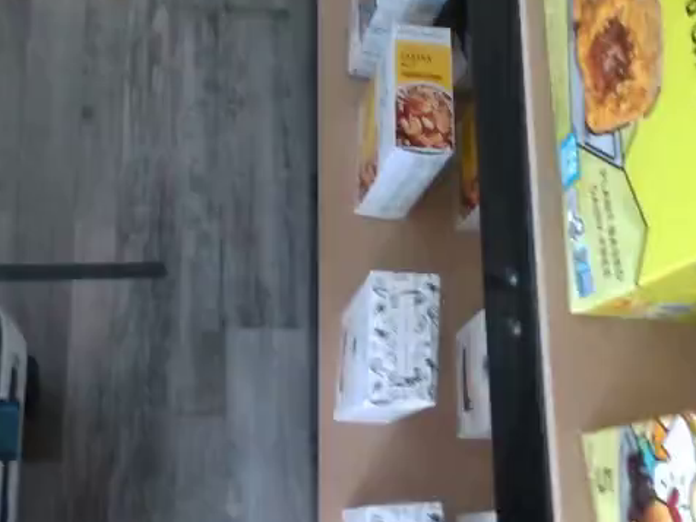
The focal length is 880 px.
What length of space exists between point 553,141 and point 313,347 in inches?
28.74

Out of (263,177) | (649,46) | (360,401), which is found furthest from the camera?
(263,177)

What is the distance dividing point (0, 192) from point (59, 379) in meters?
0.230

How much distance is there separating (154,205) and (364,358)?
38.4 cm

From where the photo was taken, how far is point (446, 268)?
1019 millimetres

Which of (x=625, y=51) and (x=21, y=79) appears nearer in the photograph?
(x=625, y=51)

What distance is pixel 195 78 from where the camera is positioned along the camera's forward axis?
111.1 centimetres

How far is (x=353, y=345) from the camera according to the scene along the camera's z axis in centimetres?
87.6

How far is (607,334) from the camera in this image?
0.317 metres

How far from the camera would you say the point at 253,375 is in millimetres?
1016

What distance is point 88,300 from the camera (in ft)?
3.318

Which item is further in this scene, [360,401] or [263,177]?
[263,177]

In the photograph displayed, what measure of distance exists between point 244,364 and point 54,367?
0.207 meters

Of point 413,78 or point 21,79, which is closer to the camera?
point 413,78

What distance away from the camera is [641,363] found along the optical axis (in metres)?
0.316

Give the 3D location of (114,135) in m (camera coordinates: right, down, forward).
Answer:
(-0.280, -0.151, 1.074)

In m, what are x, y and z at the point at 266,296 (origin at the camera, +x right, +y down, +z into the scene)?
(-0.096, 0.042, 1.046)

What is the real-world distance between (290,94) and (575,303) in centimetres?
86.0

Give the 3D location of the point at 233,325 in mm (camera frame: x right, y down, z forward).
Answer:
(-134, 75, 1029)

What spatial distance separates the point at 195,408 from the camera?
3.263ft

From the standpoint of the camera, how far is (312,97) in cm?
113.0

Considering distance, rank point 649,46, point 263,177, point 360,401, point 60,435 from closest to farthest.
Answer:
point 649,46 → point 360,401 → point 60,435 → point 263,177

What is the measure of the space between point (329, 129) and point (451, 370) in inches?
12.44
